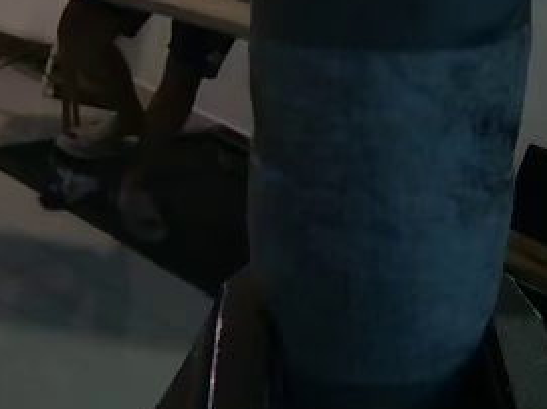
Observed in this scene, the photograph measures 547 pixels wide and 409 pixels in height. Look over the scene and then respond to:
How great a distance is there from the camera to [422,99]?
6.6cm

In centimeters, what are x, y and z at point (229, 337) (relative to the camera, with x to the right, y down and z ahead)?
(-0.4, 1.2, 7.6)

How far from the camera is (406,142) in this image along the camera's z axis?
6.7cm

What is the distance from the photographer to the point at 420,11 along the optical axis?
0.208ft

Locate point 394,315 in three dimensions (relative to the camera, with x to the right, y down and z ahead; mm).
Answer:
(11, 10, 73)

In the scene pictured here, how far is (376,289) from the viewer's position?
7.2 cm

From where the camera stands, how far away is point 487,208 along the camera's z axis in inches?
2.90

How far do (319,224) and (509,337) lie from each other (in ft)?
0.072

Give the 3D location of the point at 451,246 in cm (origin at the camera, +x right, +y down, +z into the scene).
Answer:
(1.5, 0.4, 7.2)

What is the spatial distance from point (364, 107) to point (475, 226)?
0.051 ft

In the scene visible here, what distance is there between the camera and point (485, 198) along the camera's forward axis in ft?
0.240

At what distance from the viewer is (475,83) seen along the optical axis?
0.221ft

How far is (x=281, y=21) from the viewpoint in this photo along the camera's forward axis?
2.63 inches

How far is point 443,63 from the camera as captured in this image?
6.5 centimetres
